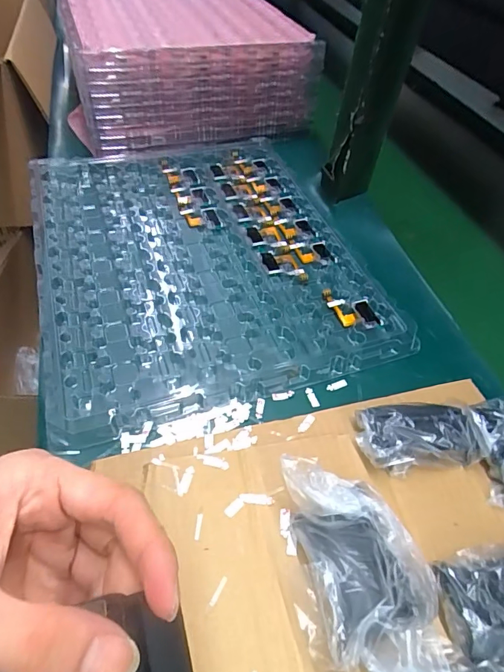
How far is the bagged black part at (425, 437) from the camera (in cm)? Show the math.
Edge pixels: (356, 443), (474, 432)
Real span ≈ 8.1 cm
Span in pixels = √((474 − 356)² + (443 − 432)²) = 119 px
Focal length ≈ 430 px
Distance = focal length × real span / span in pixels = 430 × 8.1 / 119 = 29.3 cm
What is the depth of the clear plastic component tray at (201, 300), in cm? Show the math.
Edge pixels: (38, 325), (416, 327)
Real span ≈ 37.7 cm
Span in pixels = √((416 − 38)² + (327 − 325)²) = 378 px
Distance = focal length × real span / span in pixels = 430 × 37.7 / 378 = 42.9 cm
